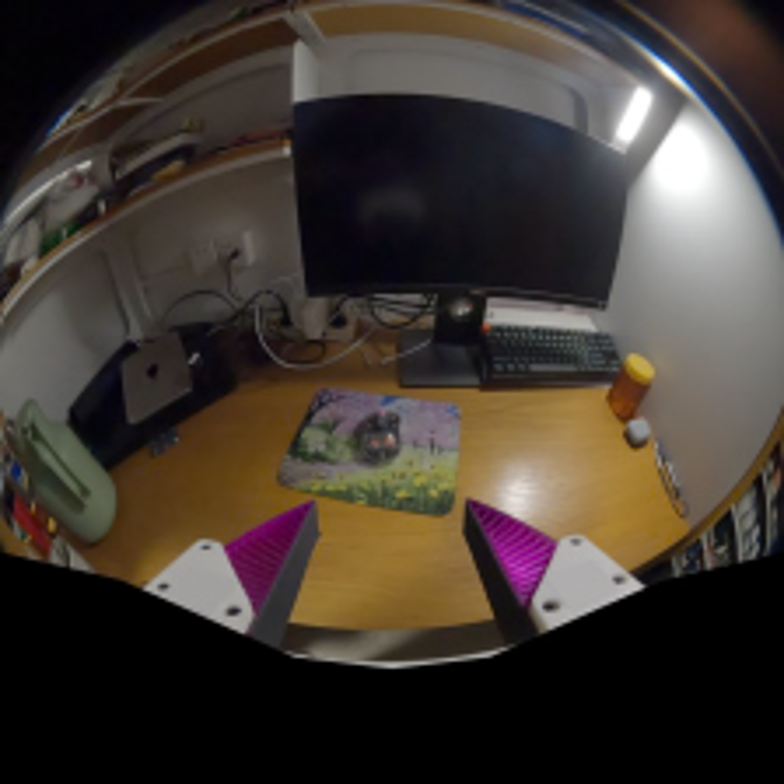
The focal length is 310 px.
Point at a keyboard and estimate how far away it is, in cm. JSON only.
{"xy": [509, 355], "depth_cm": 56.0}
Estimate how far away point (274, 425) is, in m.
0.509
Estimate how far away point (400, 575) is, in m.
0.333
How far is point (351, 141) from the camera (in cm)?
31.2
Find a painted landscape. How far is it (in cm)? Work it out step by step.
Pixel: (323, 456)
Opposite edges: (296, 439), (455, 461)
Span in pixels = √((455 − 296)² + (461 − 439)²) = 161 px
Real span ≈ 25.8 cm
Distance = focal length × real span / span in pixels = 310 × 25.8 / 161 = 49.7 cm
